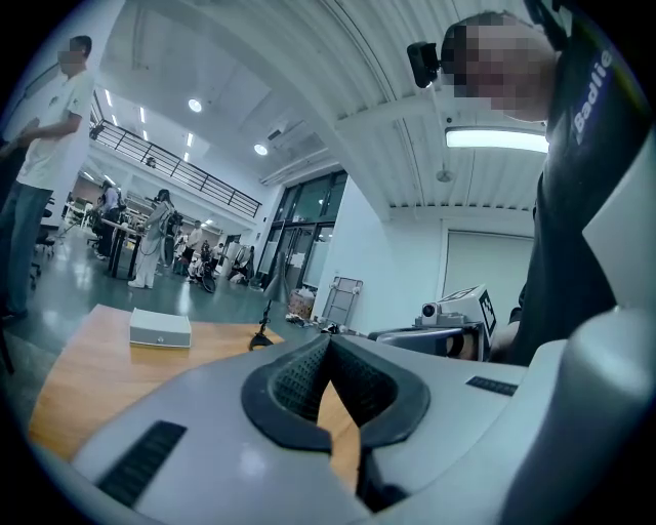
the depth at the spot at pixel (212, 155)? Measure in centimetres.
Roughly 397 cm
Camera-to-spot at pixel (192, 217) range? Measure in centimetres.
Roughly 411 cm
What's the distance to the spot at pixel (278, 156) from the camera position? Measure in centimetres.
Roughly 465 cm
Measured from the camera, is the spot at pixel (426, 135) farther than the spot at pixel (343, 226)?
Nope
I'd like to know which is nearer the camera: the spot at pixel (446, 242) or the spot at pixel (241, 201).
The spot at pixel (446, 242)
